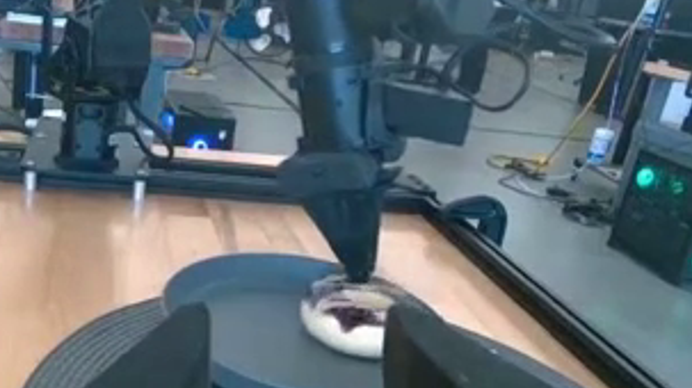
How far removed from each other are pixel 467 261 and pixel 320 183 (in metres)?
0.298

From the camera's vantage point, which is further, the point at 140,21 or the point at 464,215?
the point at 464,215

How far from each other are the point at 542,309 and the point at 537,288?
0.084 feet

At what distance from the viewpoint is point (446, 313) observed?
59.0cm

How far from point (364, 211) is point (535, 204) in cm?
316.2

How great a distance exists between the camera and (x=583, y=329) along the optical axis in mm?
576

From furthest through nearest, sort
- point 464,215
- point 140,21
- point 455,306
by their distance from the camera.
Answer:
point 464,215
point 140,21
point 455,306

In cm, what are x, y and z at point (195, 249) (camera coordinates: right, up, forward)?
(-12.8, -4.7, 61.5)

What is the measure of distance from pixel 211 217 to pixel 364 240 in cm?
22.9

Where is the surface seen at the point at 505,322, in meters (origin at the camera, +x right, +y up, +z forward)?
(0.120, -0.100, 0.595)

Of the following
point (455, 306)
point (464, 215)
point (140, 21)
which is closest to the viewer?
point (455, 306)

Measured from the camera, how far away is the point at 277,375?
44.0cm

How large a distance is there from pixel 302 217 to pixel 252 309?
9.15 inches

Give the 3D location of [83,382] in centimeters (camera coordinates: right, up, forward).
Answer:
(-14.9, -10.7, 39.8)

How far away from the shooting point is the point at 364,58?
475 mm

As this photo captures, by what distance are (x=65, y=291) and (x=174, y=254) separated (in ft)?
0.371

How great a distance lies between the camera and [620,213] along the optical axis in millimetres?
3077

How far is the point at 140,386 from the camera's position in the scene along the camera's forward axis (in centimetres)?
7.5

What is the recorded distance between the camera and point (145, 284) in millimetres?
536

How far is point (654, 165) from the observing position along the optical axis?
9.684 feet

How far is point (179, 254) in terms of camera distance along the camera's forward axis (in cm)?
59.8

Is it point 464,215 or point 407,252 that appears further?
point 464,215
